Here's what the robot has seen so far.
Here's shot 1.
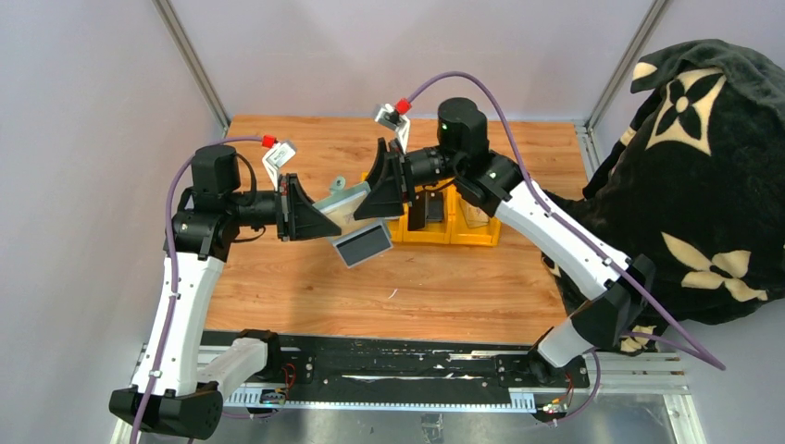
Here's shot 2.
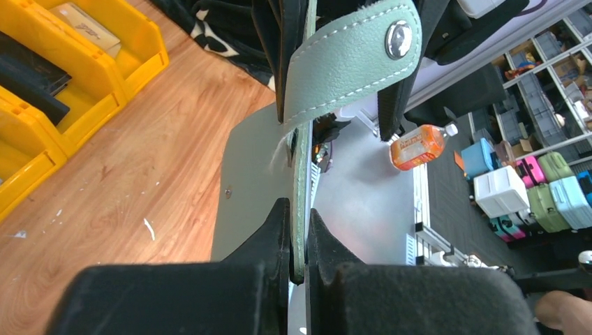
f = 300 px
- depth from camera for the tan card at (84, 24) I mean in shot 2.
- approximately 0.470 m
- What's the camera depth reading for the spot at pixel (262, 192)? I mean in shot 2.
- approximately 0.147 m
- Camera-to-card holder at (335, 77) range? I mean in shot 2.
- approximately 0.104 m
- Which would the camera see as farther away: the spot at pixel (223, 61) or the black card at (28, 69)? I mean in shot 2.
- the spot at pixel (223, 61)
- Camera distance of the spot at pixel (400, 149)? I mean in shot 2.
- approximately 0.941 m
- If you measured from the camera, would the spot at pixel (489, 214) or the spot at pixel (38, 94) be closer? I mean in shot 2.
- the spot at pixel (38, 94)
